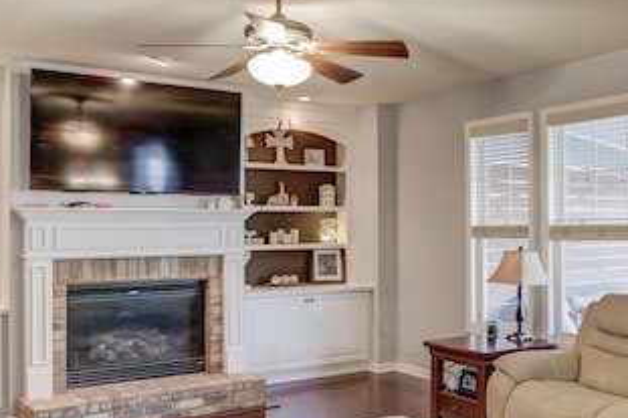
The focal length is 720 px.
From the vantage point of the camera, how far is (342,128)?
23.4 ft

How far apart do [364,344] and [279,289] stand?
104 centimetres

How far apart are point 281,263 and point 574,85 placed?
336 cm

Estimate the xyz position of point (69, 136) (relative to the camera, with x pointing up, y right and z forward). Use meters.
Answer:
(0.53, -1.78, 5.68)

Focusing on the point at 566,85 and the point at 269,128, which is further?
the point at 269,128

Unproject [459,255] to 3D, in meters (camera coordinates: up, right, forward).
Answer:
(-0.41, 1.28, 6.19)

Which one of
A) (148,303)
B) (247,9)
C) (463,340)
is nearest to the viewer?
(247,9)

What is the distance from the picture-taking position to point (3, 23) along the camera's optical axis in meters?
4.56

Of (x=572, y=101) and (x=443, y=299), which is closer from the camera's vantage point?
(x=572, y=101)

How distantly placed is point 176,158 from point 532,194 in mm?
2862

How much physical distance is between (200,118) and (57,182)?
121cm

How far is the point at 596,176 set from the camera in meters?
4.94

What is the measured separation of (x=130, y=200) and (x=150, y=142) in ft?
1.67

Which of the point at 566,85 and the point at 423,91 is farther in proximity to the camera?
the point at 423,91

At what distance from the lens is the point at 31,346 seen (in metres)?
5.53

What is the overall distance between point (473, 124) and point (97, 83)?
2.97 meters

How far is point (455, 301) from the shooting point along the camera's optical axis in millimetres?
6231

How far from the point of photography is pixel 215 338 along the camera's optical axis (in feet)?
20.5

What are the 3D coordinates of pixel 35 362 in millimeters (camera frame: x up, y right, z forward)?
(-1113, -1978, 5539)

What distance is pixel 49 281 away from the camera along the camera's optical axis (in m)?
5.62

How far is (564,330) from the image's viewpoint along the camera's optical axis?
17.0 feet

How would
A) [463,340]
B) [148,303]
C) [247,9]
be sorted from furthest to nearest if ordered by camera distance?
[148,303], [463,340], [247,9]

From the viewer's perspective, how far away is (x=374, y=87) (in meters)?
6.18
